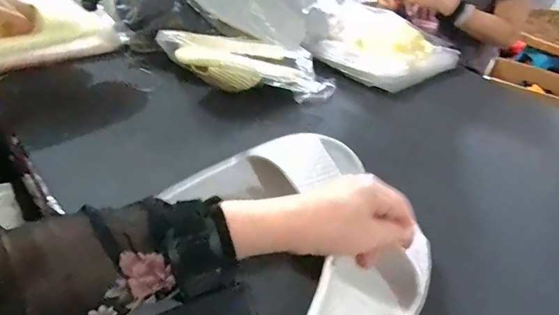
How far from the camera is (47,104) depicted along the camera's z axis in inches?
33.55

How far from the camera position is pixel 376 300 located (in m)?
0.399

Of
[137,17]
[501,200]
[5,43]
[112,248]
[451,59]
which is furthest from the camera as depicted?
[451,59]

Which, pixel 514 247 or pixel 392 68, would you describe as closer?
pixel 514 247

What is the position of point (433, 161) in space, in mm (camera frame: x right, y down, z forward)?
(268, 7, 702)

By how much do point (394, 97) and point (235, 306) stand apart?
2.151 ft

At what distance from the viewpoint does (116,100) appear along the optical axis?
0.784 metres

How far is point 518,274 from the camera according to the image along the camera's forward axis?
57.6 centimetres

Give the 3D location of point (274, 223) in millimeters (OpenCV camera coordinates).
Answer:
(-3, 49, 298)

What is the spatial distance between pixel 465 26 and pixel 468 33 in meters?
0.025

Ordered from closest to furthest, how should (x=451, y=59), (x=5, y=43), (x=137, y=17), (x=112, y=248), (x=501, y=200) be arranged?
(x=112, y=248)
(x=5, y=43)
(x=501, y=200)
(x=137, y=17)
(x=451, y=59)

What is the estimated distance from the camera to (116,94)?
781 millimetres

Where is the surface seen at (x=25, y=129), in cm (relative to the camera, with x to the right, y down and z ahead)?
(-54.4, -5.9, 86.3)

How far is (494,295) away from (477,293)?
2.2 cm

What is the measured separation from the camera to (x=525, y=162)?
0.712 metres

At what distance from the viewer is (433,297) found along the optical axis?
62.0cm

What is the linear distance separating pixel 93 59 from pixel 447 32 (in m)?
0.966

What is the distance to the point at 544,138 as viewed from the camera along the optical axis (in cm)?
76.5

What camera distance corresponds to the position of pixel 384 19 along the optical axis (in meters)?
1.038

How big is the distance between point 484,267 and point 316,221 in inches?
16.47

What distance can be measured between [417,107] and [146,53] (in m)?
0.613

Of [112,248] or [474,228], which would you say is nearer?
[112,248]

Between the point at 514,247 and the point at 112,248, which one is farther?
the point at 514,247
